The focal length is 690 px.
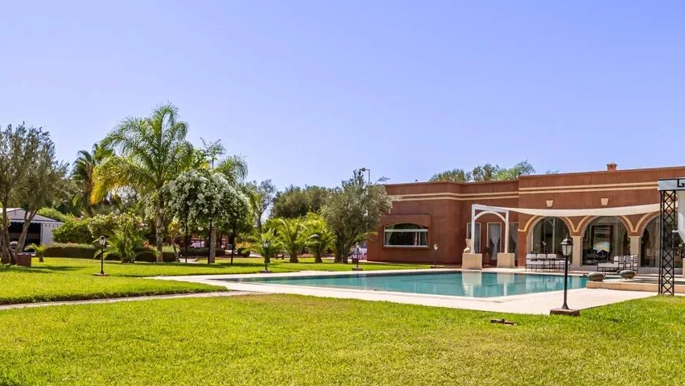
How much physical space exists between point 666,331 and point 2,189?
2133 cm

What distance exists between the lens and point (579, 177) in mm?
32713

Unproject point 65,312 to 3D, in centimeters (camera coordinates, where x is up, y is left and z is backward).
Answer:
(-188, 437, -1042)

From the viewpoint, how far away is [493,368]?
7.17 m

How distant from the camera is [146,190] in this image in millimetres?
29906

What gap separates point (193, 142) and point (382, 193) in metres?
10.4

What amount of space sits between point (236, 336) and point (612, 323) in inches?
237

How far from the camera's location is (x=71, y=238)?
33.7m

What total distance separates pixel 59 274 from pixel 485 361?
14.7 meters

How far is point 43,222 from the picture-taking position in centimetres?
3774

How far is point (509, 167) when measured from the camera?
253 feet

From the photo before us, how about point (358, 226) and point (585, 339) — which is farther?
point (358, 226)

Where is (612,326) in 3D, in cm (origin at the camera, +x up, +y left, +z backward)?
(-202, -397, -1072)

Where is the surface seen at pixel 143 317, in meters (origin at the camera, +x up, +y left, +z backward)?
(-1.86, 2.97, -9.97)

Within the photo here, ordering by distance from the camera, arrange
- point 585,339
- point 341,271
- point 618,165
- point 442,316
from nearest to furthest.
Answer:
point 585,339
point 442,316
point 341,271
point 618,165

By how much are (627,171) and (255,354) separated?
27.7 metres

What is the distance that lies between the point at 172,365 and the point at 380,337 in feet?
10.3

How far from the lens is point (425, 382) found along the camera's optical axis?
6421mm

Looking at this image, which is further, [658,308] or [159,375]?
[658,308]

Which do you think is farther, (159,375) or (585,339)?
(585,339)

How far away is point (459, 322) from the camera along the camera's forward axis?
34.9ft

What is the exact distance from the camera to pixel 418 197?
37.5 m

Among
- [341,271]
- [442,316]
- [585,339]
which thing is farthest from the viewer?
[341,271]
